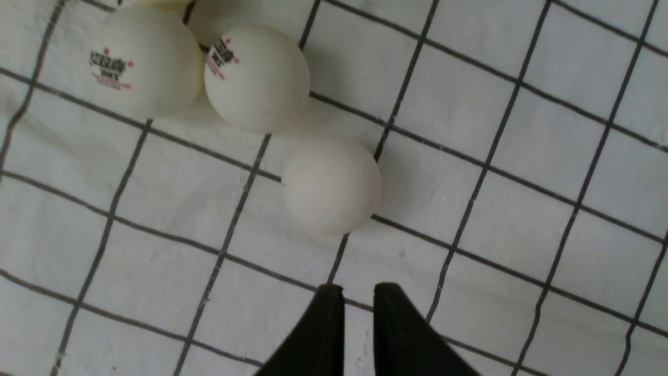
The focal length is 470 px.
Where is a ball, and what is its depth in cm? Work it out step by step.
Location: (330, 181)
Edges: (282, 186), (380, 186)
Size in the image = 380 - 282 = 98 px
Actual size: about 3.9 cm
Depth = focal length * actual size / size in the image = 470 * 3.9 / 98 = 18.7 cm
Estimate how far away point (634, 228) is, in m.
0.227
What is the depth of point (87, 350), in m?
0.202
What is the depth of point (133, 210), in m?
0.201
